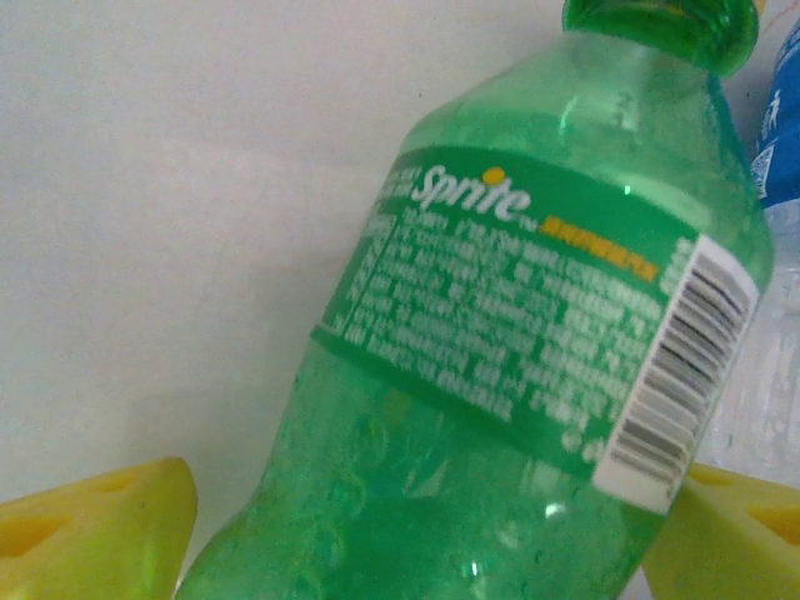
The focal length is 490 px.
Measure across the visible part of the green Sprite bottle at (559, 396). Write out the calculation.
Physical size ≈ 5.8 cm
Edge pixels: (338, 283), (689, 463)
Size in the image = √((689 - 338)² + (463 - 283)²) = 394 px
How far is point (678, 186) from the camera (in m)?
0.066
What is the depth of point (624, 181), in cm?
6.4
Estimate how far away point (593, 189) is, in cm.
6.3
